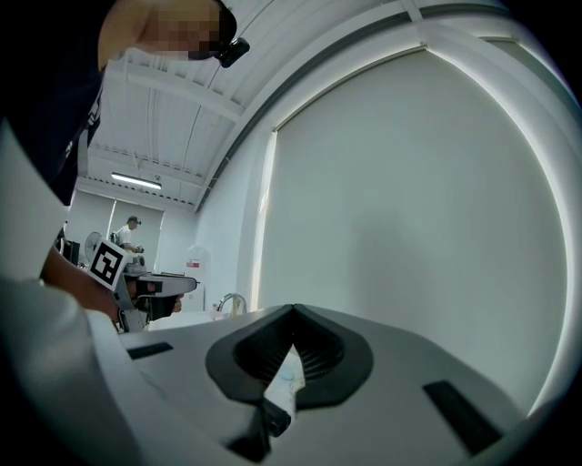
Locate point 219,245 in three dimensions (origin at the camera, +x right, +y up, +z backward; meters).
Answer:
(-0.740, -0.121, -1.294)

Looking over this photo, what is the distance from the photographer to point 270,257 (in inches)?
35.86

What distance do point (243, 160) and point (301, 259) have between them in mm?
1242

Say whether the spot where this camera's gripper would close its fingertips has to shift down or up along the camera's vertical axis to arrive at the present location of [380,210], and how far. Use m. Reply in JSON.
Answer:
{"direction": "up", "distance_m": 0.142}

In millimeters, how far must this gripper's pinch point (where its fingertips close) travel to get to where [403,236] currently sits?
500

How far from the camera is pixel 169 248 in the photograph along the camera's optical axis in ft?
10.510

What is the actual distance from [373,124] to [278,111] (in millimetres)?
1007

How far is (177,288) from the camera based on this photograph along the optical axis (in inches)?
7.55

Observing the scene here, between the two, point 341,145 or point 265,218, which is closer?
point 341,145

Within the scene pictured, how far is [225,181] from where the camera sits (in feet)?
5.747

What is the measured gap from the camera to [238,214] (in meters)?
1.043

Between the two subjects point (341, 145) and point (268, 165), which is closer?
point (341, 145)

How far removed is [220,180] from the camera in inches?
81.00

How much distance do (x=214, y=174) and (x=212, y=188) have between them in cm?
49.4

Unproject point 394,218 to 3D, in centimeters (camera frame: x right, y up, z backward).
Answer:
(37.6, 5.3, -44.1)

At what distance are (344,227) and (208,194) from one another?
3.311m

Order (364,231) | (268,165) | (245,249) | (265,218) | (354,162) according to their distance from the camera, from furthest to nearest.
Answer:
(268,165) → (265,218) → (245,249) → (354,162) → (364,231)

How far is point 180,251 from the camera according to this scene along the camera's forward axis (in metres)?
3.381

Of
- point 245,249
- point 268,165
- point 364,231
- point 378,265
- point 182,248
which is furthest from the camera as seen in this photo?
point 182,248

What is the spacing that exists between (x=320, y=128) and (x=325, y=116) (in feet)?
0.427

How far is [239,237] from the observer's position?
946mm

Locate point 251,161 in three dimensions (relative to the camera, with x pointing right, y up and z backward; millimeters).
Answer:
(-369, 642, -1122)

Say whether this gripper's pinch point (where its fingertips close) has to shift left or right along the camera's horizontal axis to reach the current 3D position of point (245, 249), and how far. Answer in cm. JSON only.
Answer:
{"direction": "left", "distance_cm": 32.4}

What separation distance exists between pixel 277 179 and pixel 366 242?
82.7 cm

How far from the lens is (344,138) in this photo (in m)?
0.665

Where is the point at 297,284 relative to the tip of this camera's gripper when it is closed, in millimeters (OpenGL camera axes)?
(34, -217, -594)

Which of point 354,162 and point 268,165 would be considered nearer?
point 354,162
